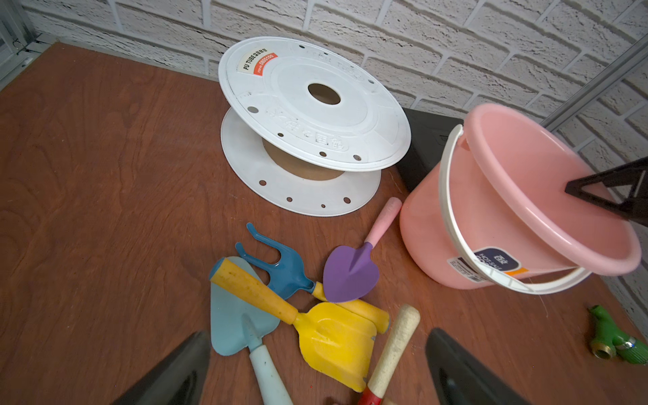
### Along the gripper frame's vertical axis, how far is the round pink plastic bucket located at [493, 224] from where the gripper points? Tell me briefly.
You'd move 30 millimeters down.

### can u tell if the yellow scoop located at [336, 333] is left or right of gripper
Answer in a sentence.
Relative to my fingers, the yellow scoop located at [336, 333] is on my right.

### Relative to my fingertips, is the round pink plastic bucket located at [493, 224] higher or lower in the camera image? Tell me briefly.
In the camera image, the round pink plastic bucket located at [493, 224] appears higher than the fingertips.

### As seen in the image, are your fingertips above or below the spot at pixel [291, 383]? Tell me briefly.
In the image, the fingertips are above the spot at pixel [291, 383].

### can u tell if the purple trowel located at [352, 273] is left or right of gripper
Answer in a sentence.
Relative to my fingers, the purple trowel located at [352, 273] is on my right.

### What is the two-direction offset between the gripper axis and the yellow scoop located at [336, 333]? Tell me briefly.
Move 20 millimeters right and 151 millimeters down.

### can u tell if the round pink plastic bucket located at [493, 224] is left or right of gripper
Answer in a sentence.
Relative to my fingers, the round pink plastic bucket located at [493, 224] is on my right.

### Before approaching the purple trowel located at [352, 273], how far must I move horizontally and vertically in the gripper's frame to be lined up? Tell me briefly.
Move the gripper 45 millimeters right and 123 millimeters down.

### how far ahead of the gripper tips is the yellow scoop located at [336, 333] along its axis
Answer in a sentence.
The gripper's remaining advance to be level with the yellow scoop located at [336, 333] is 111 millimeters.

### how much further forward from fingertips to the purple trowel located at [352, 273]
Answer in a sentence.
Depth-wise, along the approach, the purple trowel located at [352, 273] lies in front of the fingers by 173 millimeters.

